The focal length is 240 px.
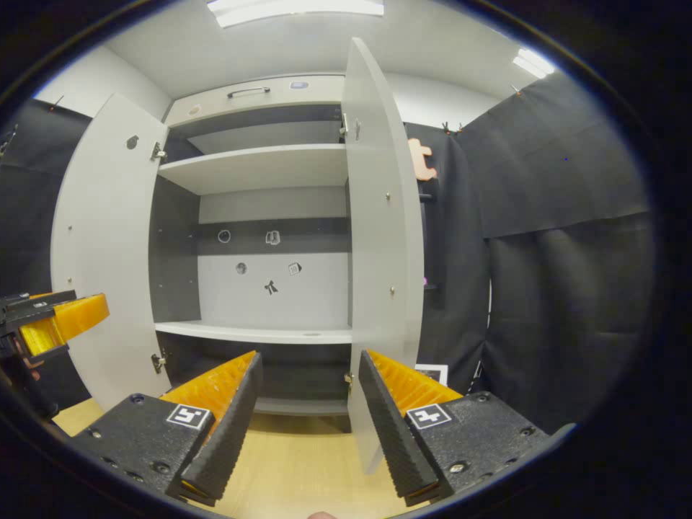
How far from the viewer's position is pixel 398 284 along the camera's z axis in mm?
200

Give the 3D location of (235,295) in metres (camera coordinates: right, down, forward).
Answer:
(-0.358, 0.133, 0.687)

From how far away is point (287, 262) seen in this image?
71.1 cm

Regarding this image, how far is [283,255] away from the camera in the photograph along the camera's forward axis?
2.327ft

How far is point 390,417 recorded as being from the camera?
75mm

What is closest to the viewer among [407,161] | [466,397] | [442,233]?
[466,397]

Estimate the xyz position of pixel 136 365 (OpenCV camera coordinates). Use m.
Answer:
(-0.447, 0.270, 0.298)

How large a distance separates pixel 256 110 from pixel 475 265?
111.9cm

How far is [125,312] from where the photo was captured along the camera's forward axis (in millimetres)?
302

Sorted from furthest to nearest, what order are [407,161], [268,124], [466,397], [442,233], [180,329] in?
1. [442,233]
2. [268,124]
3. [180,329]
4. [407,161]
5. [466,397]

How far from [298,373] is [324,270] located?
1.233 feet

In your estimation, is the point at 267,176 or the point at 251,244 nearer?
the point at 267,176

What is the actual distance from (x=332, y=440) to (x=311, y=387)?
19.8 cm

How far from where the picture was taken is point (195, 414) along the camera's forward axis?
55 mm

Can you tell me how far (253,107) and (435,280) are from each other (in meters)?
1.003

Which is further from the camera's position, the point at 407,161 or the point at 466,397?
the point at 407,161

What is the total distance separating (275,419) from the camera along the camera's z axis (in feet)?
1.724

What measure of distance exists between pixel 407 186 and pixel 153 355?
2.060ft

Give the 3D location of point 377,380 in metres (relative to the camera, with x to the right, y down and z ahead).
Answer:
(0.019, 0.072, 0.107)

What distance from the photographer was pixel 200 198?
649 millimetres

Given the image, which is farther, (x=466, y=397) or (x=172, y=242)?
(x=172, y=242)

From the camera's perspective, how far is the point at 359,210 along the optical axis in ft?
1.167

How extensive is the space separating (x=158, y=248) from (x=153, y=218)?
0.090 m
